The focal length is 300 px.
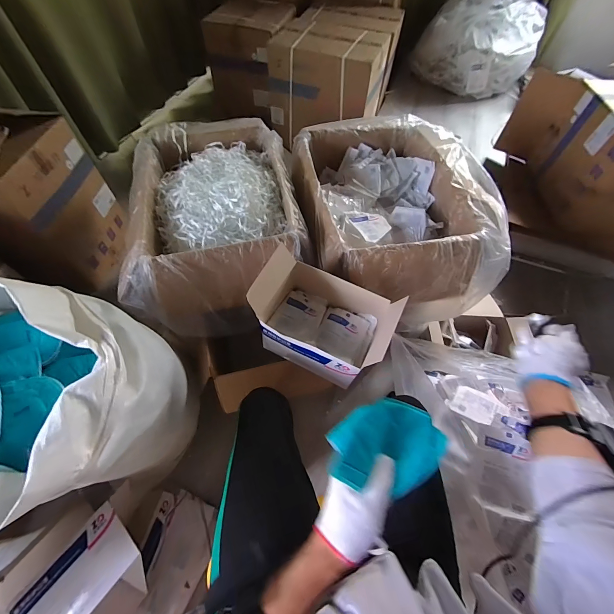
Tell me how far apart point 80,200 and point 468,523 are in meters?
1.71

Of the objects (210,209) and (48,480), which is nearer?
(48,480)

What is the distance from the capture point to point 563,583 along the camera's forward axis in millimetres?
284

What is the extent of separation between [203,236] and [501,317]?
3.807 ft

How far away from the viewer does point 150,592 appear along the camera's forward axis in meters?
0.77

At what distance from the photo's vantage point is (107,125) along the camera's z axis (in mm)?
1712

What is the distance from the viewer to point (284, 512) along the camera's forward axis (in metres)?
0.54

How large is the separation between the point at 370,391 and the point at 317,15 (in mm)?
2108

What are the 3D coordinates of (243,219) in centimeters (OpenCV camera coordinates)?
(-18.5, -25.6, 86.8)

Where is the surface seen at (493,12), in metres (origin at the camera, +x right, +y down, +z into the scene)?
(1.191, -1.885, 1.904)

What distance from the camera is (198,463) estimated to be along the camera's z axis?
101.4 cm

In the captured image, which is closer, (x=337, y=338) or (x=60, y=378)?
(x=60, y=378)

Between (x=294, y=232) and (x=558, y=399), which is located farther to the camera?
(x=294, y=232)

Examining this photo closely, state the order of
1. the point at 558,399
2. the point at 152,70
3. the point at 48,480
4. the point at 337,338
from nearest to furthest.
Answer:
the point at 48,480
the point at 558,399
the point at 337,338
the point at 152,70

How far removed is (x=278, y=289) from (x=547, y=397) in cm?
55.5

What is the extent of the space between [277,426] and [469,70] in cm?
263.6

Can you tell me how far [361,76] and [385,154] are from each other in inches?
25.37

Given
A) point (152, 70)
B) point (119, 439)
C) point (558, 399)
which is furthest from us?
point (152, 70)

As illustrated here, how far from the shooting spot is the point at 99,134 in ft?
5.55

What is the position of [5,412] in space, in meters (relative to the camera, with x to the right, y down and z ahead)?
(-0.495, 0.173, 0.489)

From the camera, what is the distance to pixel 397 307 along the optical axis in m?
0.71

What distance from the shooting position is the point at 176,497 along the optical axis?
2.984 ft

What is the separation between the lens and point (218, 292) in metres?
0.84
